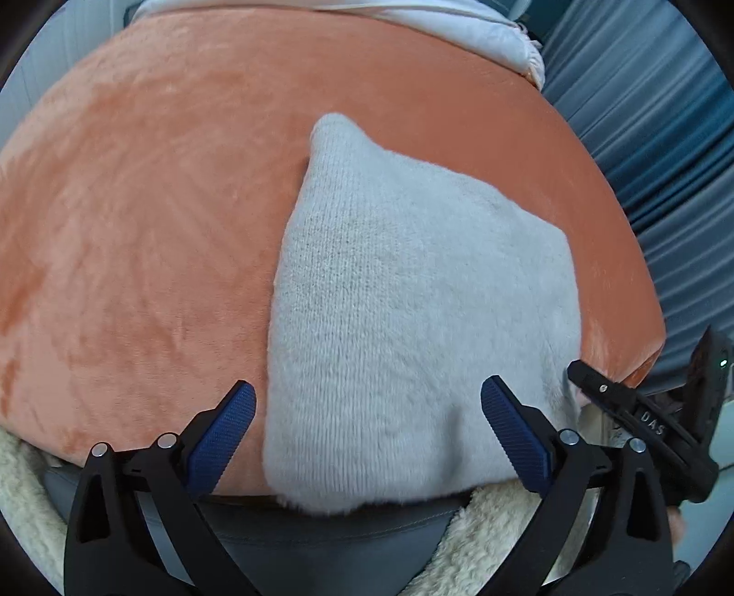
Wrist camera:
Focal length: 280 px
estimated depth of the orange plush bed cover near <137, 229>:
15.6 centimeters.
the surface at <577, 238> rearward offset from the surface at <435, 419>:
22.9 centimeters.
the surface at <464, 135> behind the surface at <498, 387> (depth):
25.0 centimeters.
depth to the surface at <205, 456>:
6.6 centimeters.
